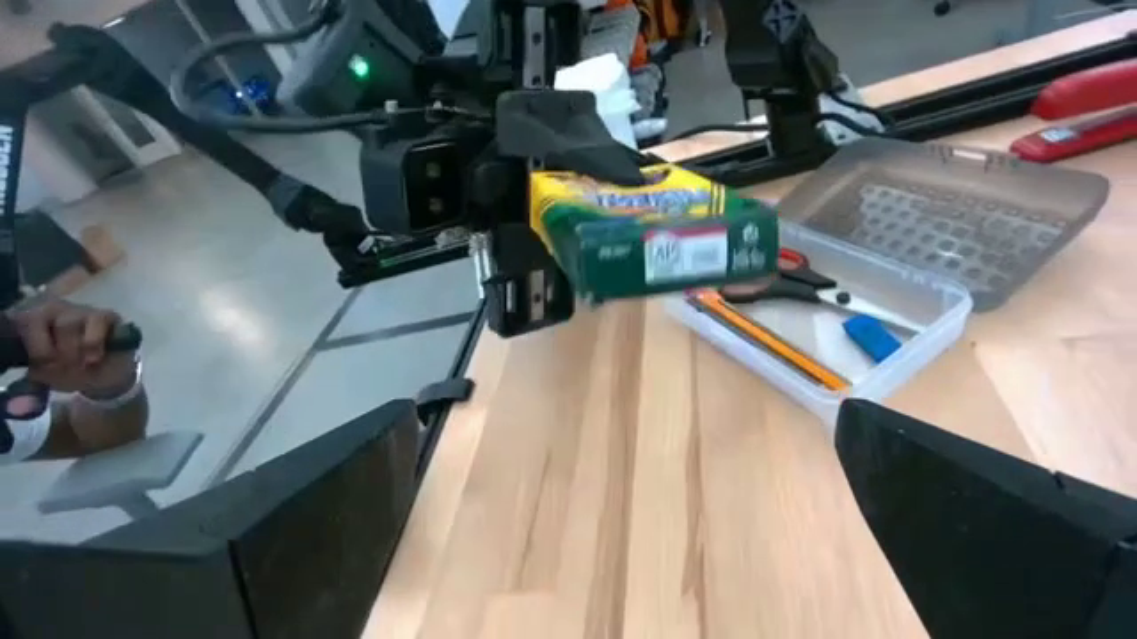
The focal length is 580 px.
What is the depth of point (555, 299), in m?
0.351
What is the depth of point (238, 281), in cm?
338.7
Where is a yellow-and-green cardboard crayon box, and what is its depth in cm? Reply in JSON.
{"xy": [665, 236], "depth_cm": 18.9}
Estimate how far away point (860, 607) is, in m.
0.290
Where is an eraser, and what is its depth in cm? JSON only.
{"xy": [866, 331], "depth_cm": 41.0}
